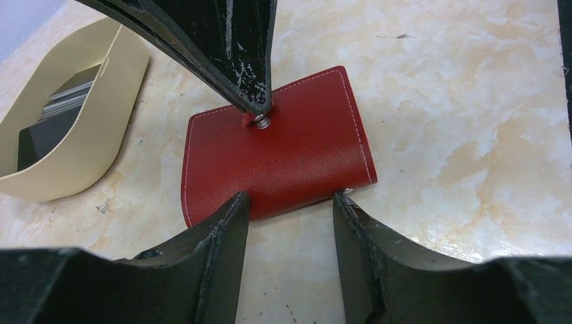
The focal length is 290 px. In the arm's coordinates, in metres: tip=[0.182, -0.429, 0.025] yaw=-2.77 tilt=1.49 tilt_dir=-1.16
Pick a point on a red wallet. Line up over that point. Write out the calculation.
Red wallet: at (295, 161)
Where the gripper would land: (290, 199)
Gap right in the image ≈ 0.006 m
Gap up in the image ≈ 0.015 m
Image right, in the arm's axes = (cos(yaw), sin(yaw)) = (cos(-2.77), sin(-2.77)) = (-0.932, -0.363)
Image up, in the arm's axes = (-sin(yaw), cos(yaw)) = (0.363, -0.932)
Move = gap right * image right + gap up * image up = 0.006 * (-0.932, -0.363) + 0.015 * (0.363, -0.932) = (0.000, -0.016) m
New position = tip + move = (0.182, -0.429) + (0.000, -0.016) = (0.182, -0.445) m
Distance to move = sqrt(0.000^2 + (-0.016)^2) = 0.016 m
Lined up before moving (within 0.02 m)? 0.016 < 0.02, so yes
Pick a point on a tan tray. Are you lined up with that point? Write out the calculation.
Tan tray: at (66, 62)
Where the gripper would land: (290, 199)
Gap right in the image ≈ -0.246 m
Gap up in the image ≈ 0.192 m
Image right, in the arm's axes = (cos(yaw), sin(yaw)) = (cos(-2.77), sin(-2.77)) = (-0.932, -0.363)
Image up, in the arm's axes = (-sin(yaw), cos(yaw)) = (0.363, -0.932)
Move = gap right * image right + gap up * image up = -0.246 * (-0.932, -0.363) + 0.192 * (0.363, -0.932) = (0.299, -0.090) m
New position = tip + move = (0.182, -0.429) + (0.299, -0.090) = (0.481, -0.519) m
Distance to move = sqrt(0.299^2 + (-0.090)^2) = 0.312 m
Lined up (within 0.02 m)? 0.312 >= 0.02, so no
